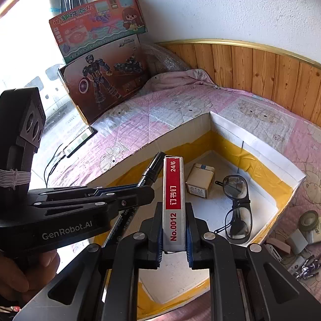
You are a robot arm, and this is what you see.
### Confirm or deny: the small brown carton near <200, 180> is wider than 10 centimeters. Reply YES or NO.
NO

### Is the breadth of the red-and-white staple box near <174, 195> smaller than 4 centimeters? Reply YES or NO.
YES

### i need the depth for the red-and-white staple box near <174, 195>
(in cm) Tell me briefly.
Depth: 10 centimeters.

